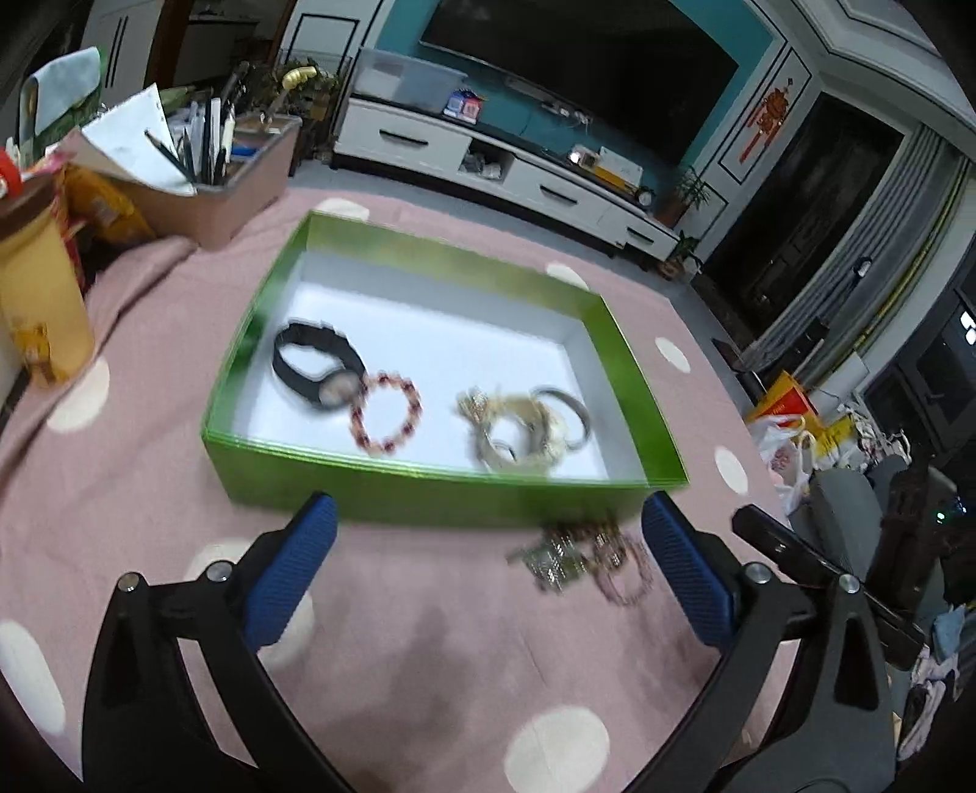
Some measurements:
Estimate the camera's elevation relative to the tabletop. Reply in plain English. The lens's height over the tabletop is 207 mm.
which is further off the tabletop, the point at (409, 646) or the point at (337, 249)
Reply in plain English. Of the point at (409, 646) and the point at (337, 249), the point at (337, 249) is higher.
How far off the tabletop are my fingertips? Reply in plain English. The fingertips are 97 mm off the tabletop.
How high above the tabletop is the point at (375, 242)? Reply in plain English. The point at (375, 242) is 57 mm above the tabletop.
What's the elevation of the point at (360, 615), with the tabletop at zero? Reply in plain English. Relative to the tabletop, the height of the point at (360, 615) is 0 mm.
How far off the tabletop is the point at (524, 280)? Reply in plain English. Measured up from the tabletop, the point at (524, 280) is at 60 mm.
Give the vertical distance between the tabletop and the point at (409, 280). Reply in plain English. Measured up from the tabletop, the point at (409, 280) is at 29 mm.
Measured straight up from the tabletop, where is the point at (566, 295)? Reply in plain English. Relative to the tabletop, the height of the point at (566, 295) is 59 mm.
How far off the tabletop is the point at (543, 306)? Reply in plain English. The point at (543, 306) is 39 mm above the tabletop.
